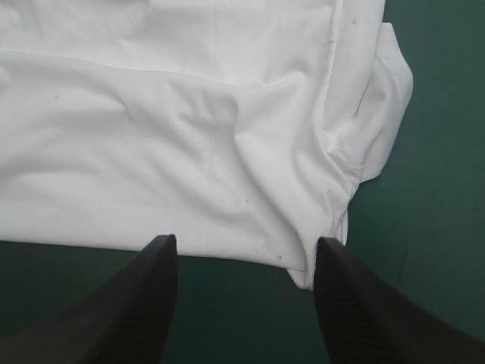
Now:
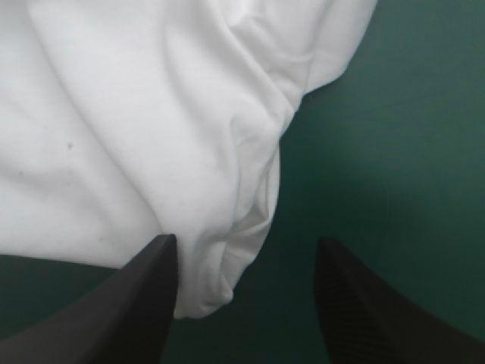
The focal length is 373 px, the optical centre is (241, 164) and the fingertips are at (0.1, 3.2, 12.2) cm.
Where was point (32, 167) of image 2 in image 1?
[228, 210]
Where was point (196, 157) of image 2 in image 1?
[313, 207]
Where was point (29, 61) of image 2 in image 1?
[227, 163]
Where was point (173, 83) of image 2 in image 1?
[298, 174]
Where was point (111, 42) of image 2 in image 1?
[270, 156]
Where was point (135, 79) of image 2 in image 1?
[280, 172]
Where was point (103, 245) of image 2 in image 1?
[264, 250]
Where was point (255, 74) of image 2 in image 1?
[336, 172]
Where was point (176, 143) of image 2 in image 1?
[300, 200]
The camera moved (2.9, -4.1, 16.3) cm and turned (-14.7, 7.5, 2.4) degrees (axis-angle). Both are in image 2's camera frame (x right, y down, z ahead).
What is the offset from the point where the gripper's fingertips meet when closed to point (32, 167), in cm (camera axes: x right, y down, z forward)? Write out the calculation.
In image 1: (228, 210)
Lens distortion: small
With the camera's turn undone = (228, 210) rotated by (14.7, -7.5, -2.4) degrees = (178, 115)
Shift in x = 178 - 32 = 146 px
Pixels from centre = 178 - 241 = -63 px
Depth = (focal length * move right - pixels from centre * move ahead) / shift = (373 * 2.9 - (-63) * 16.3) / 146 = (1081.7 - (-1026.9)) / 146 = 2108.6 / 146 = 14.4 cm
Right of the camera = (x - centre x) * depth / focal length = (32 - 241) * 14.4 / 373 = -8.1 cm
Down from the camera = (y - centre y) * depth / focal length = (167 - 164) * 14.4 / 373 = 0.1 cm
From the fingertips = (right, down, depth) - fingertips = (-8.1, 0.1, 14.4) - (0.1, 3.2, 12.2) = (-8.2, -3.1, 2.2) cm
Between the fingers? no
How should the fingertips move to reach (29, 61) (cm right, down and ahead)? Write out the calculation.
In image 1: (227, 163)
Lens distortion: small
With the camera's turn undone = (227, 163) rotated by (14.7, -7.5, -2.4) degrees = (174, 66)
Shift in x = 174 - 29 = 145 px
Pixels from centre = 174 - 241 = -67 px
Depth = (focal length * move right - pixels from centre * move ahead) / shift = (373 * 2.9 - (-67) * 16.3) / 145 = (1081.7 - (-1092.1)) / 145 = 2173.8 / 145 = 15.0 cm
Right of the camera = (x - centre x) * depth / focal length = (29 - 241) * 15.0 / 373 = -8.5 cm
Down from the camera = (y - centre y) * depth / focal length = (61 - 164) * 15.0 / 373 = -4.1 cm
From the fingertips = (right, down, depth) - fingertips = (-8.5, -4.1, 15.0) - (0.1, 3.2, 12.2) = (-8.6, -7.3, 2.8) cm
Between the fingers? no
